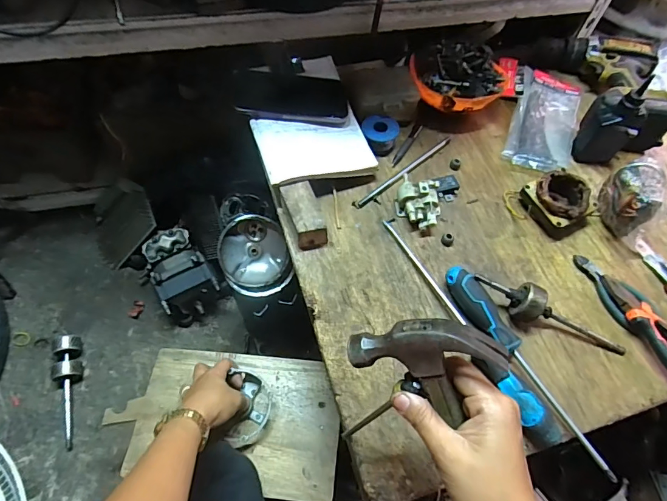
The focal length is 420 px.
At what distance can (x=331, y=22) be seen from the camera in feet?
2.201

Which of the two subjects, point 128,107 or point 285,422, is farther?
point 128,107

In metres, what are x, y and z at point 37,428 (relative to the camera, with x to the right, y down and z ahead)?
(-0.500, 0.300, 0.715)

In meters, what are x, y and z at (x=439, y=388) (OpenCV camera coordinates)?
(0.079, 0.103, 0.316)

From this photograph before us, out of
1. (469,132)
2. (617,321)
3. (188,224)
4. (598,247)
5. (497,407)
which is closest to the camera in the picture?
(497,407)

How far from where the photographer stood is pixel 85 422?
72.2cm

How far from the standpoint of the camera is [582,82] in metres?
0.738

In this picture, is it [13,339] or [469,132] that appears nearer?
[469,132]

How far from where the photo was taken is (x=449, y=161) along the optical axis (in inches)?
24.77

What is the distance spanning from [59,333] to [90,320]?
0.054 meters

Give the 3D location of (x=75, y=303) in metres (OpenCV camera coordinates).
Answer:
(-0.507, 0.103, 0.830)

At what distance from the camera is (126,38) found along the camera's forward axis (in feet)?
2.024

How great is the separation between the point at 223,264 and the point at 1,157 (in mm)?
555

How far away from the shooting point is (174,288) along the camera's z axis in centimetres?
74.7

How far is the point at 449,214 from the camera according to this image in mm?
583

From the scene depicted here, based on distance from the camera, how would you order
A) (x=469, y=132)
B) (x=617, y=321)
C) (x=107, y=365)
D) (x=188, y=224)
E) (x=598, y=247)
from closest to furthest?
(x=617, y=321), (x=598, y=247), (x=469, y=132), (x=107, y=365), (x=188, y=224)

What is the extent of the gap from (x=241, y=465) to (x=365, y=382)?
0.200 metres

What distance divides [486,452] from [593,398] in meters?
0.257

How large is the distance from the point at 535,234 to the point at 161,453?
509mm

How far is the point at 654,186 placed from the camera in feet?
1.706

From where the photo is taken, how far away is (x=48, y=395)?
74.3cm

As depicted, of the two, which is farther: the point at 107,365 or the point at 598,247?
the point at 107,365

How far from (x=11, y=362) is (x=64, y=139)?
44.7 cm
